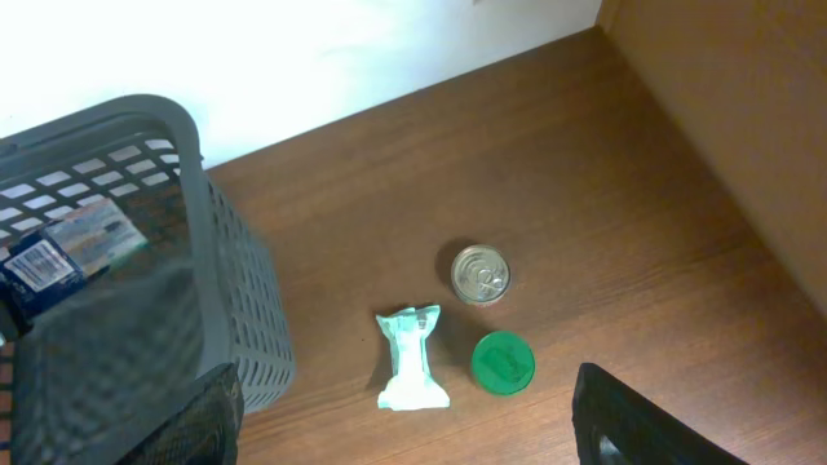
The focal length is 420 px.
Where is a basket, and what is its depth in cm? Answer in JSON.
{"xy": [116, 153], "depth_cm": 40.3}
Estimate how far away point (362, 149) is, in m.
0.658
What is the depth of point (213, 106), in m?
0.578
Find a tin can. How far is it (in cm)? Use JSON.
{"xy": [481, 273], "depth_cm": 53.1}
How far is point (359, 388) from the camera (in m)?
0.524
